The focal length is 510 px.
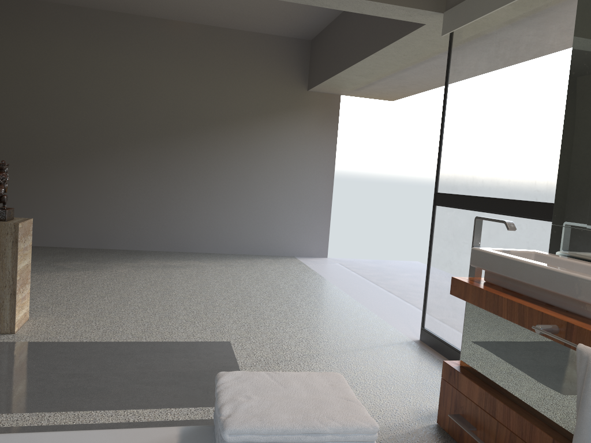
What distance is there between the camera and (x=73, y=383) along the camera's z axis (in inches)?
101

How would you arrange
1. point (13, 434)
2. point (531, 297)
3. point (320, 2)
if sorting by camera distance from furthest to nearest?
point (320, 2)
point (531, 297)
point (13, 434)

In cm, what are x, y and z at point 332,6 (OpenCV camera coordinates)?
(26, -146, 356)

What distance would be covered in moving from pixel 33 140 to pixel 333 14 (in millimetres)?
3943

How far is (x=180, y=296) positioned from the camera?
446 centimetres

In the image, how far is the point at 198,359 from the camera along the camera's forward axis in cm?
301

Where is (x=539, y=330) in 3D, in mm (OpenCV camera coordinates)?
(809, 380, 1698)

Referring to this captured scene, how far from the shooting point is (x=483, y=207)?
308cm

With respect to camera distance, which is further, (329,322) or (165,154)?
(165,154)

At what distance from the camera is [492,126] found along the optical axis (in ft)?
17.8

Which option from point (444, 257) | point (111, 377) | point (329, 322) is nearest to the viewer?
point (111, 377)

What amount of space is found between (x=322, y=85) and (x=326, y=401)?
585cm

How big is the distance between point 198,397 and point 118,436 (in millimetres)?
1434

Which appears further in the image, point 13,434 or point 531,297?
point 531,297

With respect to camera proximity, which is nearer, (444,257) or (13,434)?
(13,434)

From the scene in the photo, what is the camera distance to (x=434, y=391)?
9.23 ft

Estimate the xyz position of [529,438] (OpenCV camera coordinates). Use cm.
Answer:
(83, 79, 182)

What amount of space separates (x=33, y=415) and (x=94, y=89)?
5.07m

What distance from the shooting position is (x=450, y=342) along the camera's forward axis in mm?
7867

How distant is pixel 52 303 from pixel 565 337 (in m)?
3.58

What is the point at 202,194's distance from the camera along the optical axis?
6.86 meters

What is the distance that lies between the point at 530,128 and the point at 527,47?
3913 mm

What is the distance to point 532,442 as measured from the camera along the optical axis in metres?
1.81
